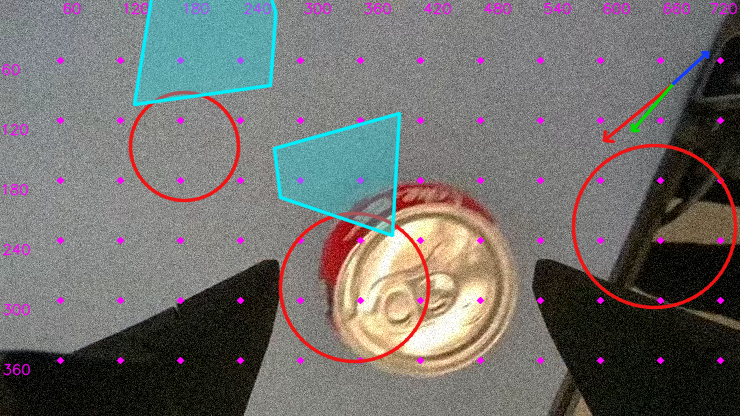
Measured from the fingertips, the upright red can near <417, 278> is 5 millimeters away.
